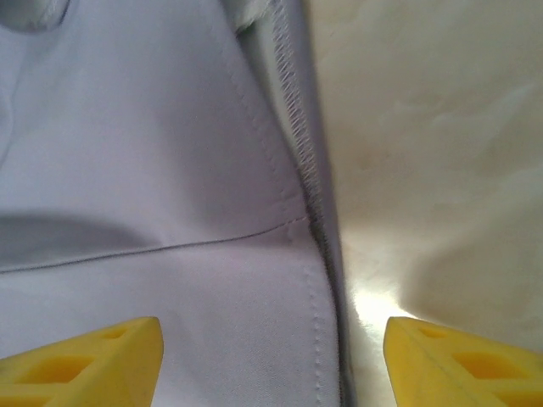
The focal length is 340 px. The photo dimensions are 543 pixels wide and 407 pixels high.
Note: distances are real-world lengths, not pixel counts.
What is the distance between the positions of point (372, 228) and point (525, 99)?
0.049 meters

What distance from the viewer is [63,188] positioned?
170 millimetres

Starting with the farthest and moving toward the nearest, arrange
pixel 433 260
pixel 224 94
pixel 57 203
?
pixel 57 203, pixel 224 94, pixel 433 260

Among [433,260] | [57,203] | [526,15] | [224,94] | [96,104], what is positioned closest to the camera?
[526,15]

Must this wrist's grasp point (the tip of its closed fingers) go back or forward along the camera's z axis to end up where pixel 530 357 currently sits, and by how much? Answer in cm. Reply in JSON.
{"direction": "back", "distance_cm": 2.6}

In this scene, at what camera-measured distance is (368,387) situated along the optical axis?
0.115 meters

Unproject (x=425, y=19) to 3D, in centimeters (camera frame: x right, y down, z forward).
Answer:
(3.8, -4.7, 8.3)

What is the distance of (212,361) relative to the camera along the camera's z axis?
0.499 feet

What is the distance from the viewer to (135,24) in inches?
4.93

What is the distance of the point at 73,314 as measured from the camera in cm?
18.4

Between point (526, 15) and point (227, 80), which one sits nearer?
point (526, 15)

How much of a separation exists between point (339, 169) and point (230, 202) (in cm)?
4.4

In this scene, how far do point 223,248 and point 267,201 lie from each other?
0.096 ft

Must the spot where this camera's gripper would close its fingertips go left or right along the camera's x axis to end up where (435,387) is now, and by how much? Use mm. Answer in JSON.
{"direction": "right", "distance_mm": 33}

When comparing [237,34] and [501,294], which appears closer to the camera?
[501,294]

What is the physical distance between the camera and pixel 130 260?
0.533 feet

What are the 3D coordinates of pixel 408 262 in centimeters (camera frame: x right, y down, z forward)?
(4.0, 1.6, 9.8)

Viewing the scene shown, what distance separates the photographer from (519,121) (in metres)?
0.078

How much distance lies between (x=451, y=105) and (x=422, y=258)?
42 millimetres

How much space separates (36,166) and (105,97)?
6.7cm

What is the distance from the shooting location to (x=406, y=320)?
86 mm

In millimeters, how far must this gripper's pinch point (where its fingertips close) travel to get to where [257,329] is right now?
42

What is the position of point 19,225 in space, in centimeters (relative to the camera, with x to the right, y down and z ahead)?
(-14.3, 1.0, 18.7)

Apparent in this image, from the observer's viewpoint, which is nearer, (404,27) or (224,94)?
(404,27)

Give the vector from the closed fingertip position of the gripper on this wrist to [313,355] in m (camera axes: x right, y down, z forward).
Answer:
(0.015, 0.020, 0.030)

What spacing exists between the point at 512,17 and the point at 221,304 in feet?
0.427

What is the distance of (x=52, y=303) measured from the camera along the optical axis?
189mm
